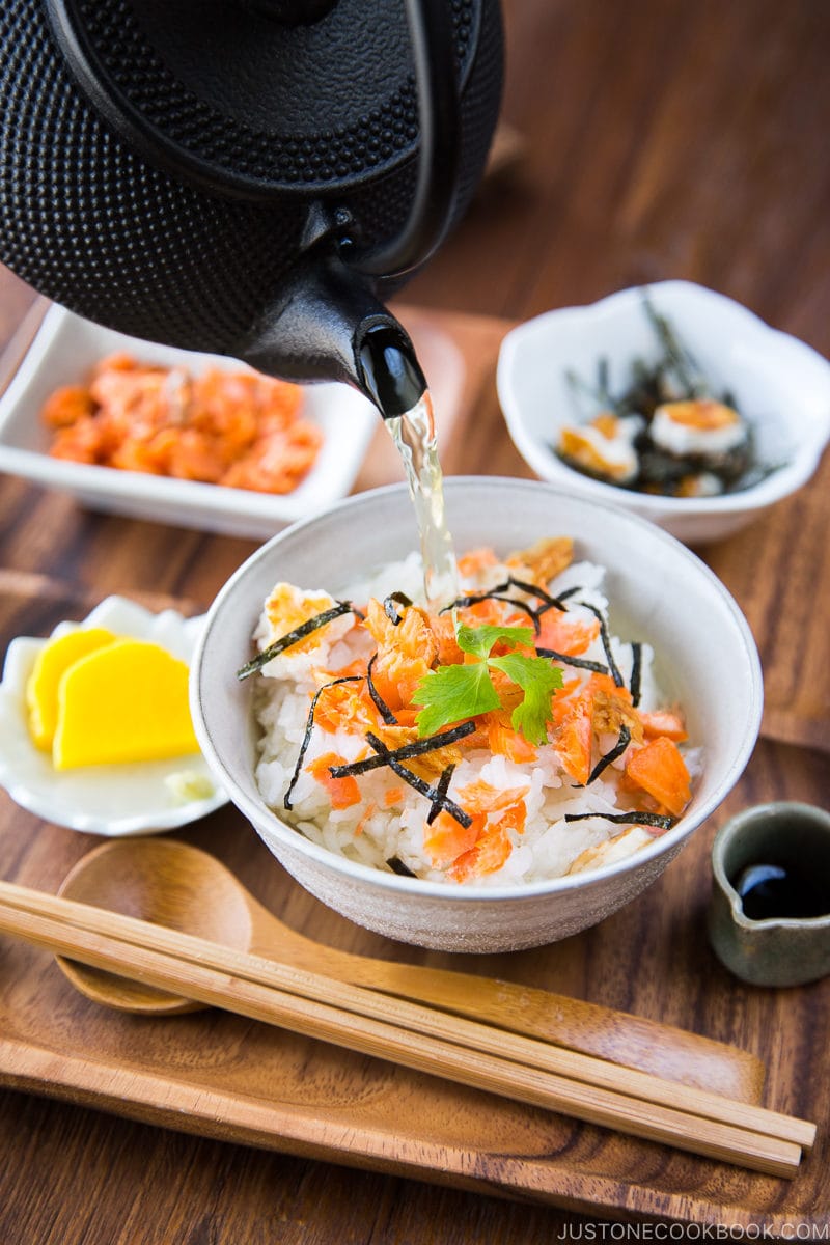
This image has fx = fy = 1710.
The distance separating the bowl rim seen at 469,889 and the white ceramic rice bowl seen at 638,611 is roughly 4.3 inches.
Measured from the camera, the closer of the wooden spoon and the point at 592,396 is the wooden spoon.
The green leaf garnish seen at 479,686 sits 14.7 inches from the camera.
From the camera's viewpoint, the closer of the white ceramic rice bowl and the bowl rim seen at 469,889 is the bowl rim.
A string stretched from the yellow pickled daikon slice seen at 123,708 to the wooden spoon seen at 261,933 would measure 2.8 inches.
